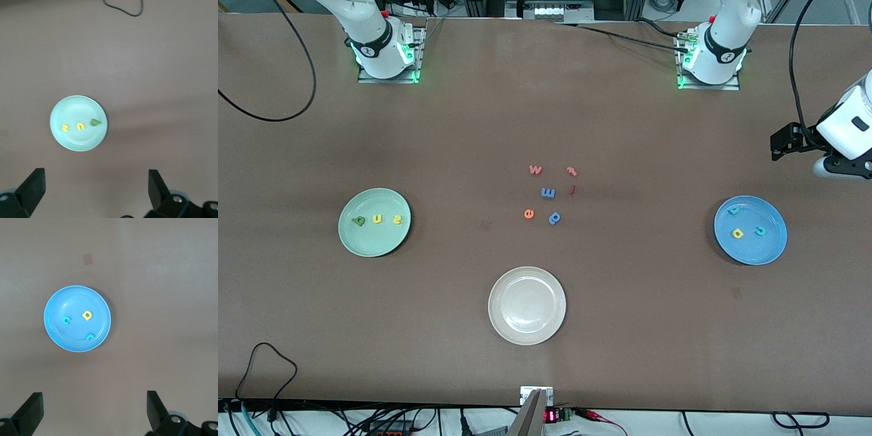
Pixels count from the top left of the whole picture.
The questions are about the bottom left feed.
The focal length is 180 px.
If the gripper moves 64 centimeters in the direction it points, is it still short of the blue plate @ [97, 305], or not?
No.
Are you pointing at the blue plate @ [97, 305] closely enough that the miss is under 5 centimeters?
No.
